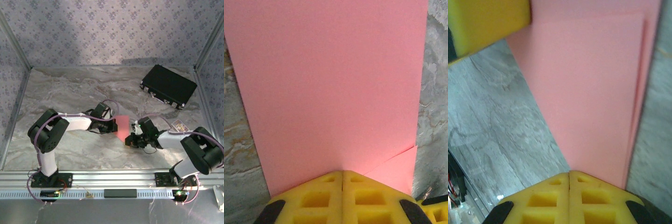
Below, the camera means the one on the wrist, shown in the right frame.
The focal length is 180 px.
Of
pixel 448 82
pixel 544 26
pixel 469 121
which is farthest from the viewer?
pixel 448 82

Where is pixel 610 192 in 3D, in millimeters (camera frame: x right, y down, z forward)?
(19, 31, 68)

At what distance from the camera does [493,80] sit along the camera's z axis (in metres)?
0.145

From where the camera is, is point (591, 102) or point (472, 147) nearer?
point (591, 102)

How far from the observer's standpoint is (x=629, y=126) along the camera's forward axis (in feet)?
0.210

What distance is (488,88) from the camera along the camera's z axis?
0.157 meters

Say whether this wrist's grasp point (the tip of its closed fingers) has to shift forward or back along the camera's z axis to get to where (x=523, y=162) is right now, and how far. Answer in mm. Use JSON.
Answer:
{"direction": "forward", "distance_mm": 43}

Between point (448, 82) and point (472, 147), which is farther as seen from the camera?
point (448, 82)

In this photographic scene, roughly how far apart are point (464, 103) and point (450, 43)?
16.4cm

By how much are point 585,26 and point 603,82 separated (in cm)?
2.3

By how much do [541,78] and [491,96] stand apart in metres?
0.074

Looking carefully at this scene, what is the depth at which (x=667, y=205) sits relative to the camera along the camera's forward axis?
60mm

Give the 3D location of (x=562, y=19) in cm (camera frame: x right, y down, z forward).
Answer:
(0.1, -3.9, 7.7)

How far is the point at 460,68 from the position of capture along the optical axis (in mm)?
204

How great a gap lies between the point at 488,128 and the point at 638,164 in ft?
0.491

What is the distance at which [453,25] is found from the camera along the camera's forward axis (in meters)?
0.071

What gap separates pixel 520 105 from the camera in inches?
4.77

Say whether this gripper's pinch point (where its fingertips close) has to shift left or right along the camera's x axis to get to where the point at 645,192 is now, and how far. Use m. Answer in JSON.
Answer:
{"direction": "right", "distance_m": 0.027}

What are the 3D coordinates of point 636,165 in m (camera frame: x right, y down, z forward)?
(0.028, 0.020, 0.066)

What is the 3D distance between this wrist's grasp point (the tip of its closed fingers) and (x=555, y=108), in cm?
3.8

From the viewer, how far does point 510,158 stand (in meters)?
0.152

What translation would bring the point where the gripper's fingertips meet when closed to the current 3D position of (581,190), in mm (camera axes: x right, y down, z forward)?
(4, -5, -22)

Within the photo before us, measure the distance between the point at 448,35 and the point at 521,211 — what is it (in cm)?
7.1

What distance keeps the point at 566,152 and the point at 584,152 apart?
1.3 cm

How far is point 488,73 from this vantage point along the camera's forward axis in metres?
0.150

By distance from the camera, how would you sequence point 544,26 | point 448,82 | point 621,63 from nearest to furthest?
point 621,63, point 544,26, point 448,82

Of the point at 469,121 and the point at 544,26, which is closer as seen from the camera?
the point at 544,26
